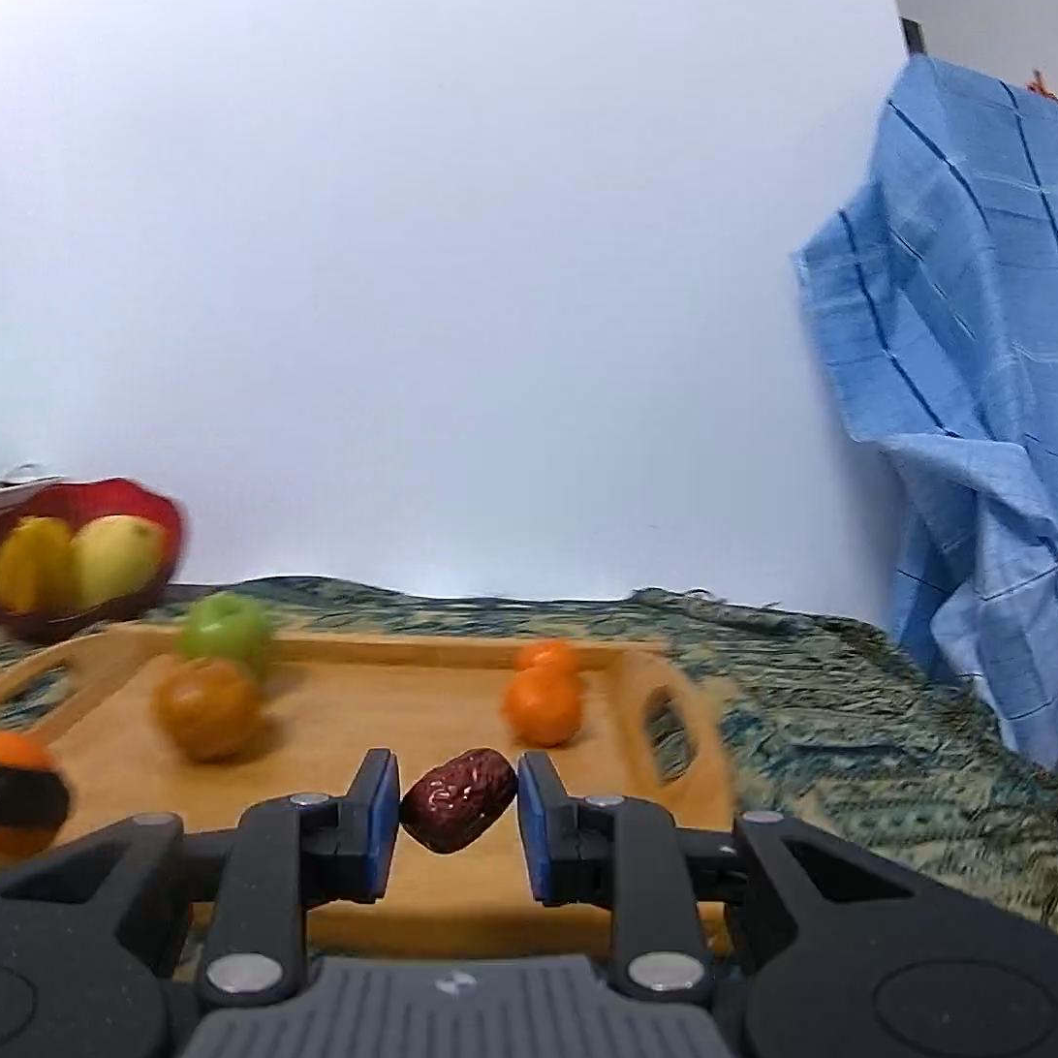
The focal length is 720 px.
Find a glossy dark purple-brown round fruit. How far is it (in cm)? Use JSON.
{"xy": [464, 793], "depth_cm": 13.2}
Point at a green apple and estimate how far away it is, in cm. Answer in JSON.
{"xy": [227, 627], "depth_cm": 39.0}
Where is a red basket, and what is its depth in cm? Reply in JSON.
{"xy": [71, 500], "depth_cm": 68.7}
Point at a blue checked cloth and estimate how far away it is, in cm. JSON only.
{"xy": [1012, 312], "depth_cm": 51.3}
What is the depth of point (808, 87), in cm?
61.0
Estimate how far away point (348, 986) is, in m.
0.056
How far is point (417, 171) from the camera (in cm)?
69.4
